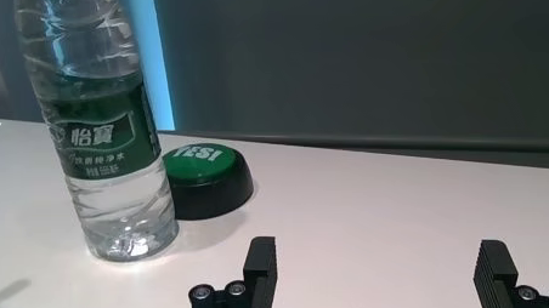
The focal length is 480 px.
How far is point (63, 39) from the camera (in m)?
0.264
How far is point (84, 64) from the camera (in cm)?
27.3
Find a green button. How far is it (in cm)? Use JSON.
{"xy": [198, 163], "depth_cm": 39.6}
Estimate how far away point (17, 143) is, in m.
0.522
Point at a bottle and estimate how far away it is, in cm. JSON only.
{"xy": [77, 41], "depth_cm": 26.6}
